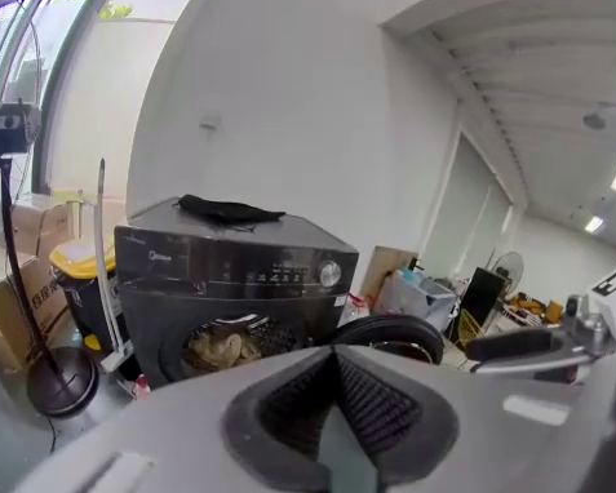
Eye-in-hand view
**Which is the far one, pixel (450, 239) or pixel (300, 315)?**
pixel (450, 239)

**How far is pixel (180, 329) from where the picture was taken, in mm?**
391

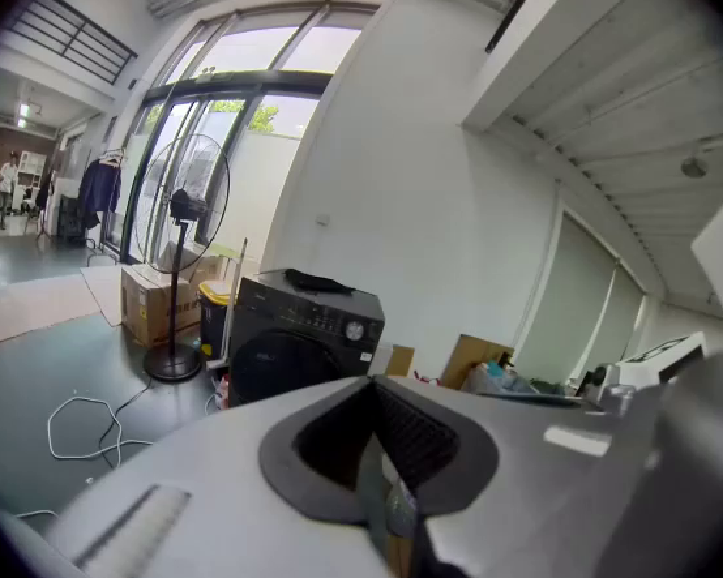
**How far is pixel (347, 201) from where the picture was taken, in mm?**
1295

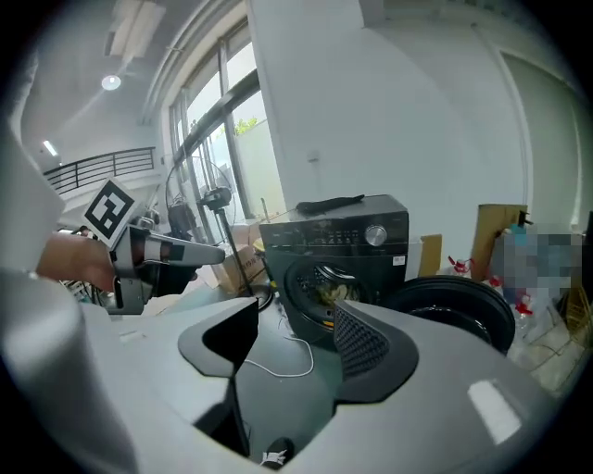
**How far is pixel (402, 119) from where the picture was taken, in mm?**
663

